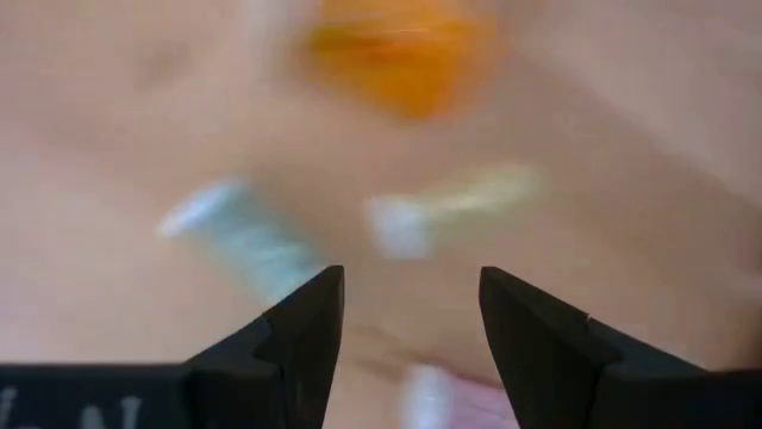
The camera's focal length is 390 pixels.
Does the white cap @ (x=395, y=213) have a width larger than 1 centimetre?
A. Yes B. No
A.
